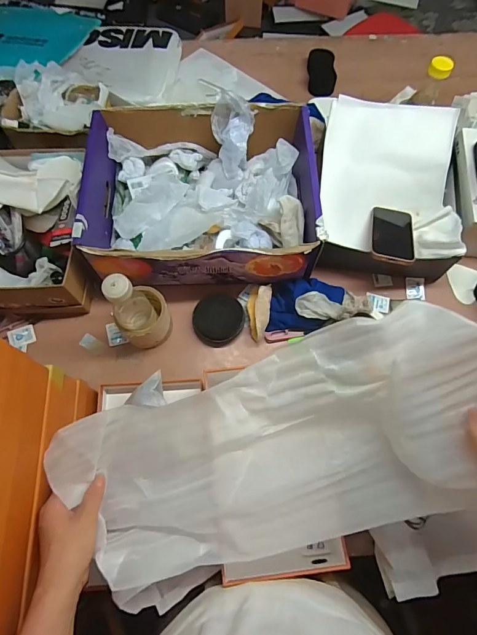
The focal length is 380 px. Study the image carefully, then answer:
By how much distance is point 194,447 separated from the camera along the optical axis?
1.552 feet

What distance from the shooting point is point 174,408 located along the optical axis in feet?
1.567

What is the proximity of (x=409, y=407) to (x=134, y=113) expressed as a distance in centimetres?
70.7

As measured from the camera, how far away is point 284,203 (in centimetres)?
65.8

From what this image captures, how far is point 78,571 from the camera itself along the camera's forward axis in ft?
1.277

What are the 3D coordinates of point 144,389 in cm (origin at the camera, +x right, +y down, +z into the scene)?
(-14.3, 10.9, 57.4)

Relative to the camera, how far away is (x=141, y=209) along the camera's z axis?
28.89 inches

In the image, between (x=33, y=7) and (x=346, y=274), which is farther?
(x=33, y=7)

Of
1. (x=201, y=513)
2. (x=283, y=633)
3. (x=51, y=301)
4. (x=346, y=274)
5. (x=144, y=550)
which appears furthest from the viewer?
(x=346, y=274)

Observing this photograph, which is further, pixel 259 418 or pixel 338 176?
pixel 338 176

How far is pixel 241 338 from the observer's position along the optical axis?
69.4cm

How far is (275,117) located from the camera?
2.382 ft

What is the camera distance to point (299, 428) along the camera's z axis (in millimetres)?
467

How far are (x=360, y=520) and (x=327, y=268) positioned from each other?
1.545ft

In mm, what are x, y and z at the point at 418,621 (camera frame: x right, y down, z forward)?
(465, 783, 968)

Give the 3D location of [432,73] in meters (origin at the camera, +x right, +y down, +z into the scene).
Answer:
(0.354, -0.446, 0.687)

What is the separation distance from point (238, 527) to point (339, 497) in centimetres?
12.6

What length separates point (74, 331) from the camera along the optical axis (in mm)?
700

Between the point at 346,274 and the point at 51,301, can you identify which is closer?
the point at 51,301

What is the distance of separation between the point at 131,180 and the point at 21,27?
63.3 centimetres

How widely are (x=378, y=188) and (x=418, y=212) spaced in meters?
0.091

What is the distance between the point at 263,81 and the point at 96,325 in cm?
74.0

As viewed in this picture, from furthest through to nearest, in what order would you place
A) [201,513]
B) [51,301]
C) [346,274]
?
[346,274]
[51,301]
[201,513]
